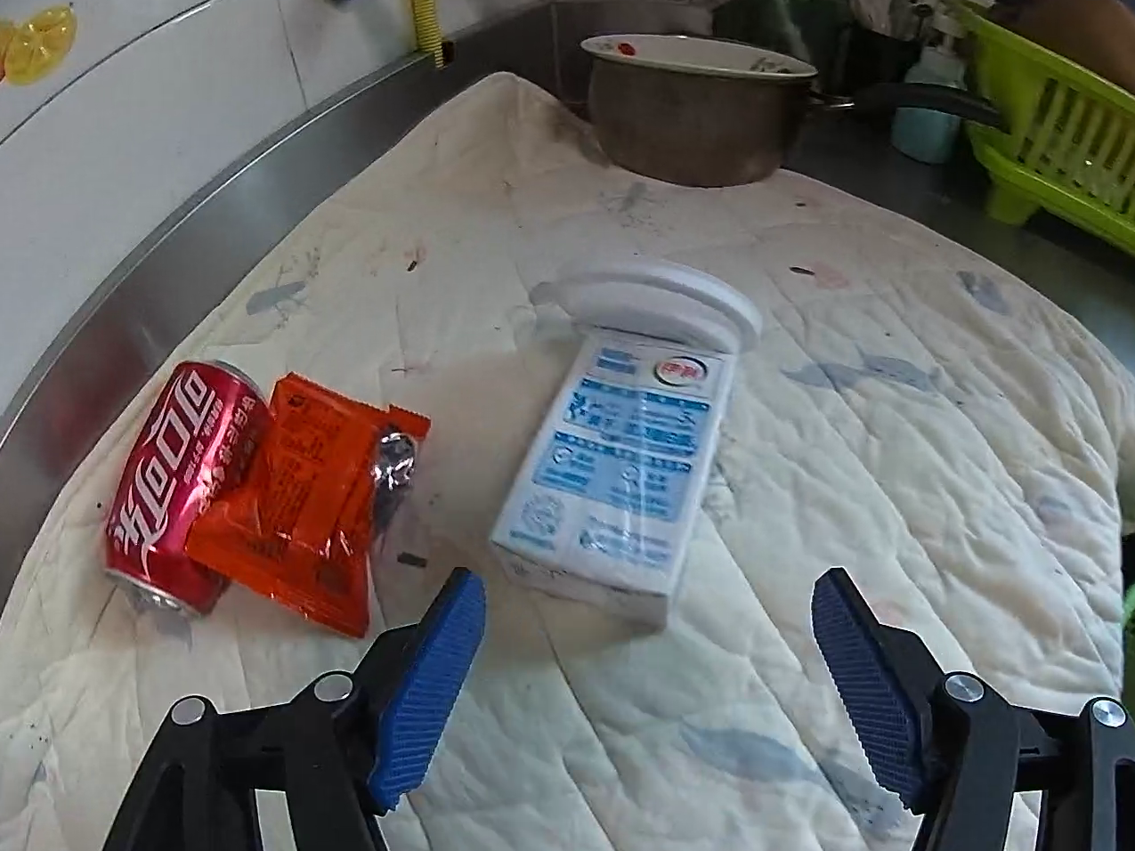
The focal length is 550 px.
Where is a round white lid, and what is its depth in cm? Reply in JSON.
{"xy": [654, 300], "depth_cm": 20.4}
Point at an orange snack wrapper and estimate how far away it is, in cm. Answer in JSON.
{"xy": [307, 500], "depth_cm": 18.6}
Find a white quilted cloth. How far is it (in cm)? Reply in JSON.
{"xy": [868, 438], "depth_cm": 25.0}
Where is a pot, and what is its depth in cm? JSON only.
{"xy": [690, 117], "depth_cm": 33.9}
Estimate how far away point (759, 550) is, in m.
0.218
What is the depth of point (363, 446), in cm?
21.1
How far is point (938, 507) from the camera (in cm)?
22.7
